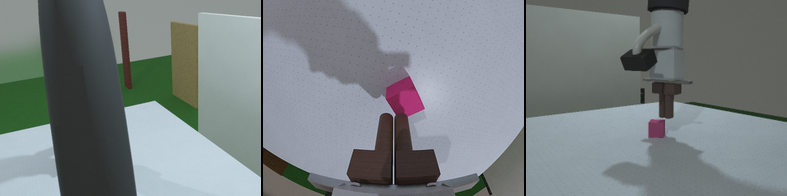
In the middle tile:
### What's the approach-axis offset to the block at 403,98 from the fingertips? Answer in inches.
0.2 in

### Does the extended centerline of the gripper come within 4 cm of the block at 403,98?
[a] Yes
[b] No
[a] Yes

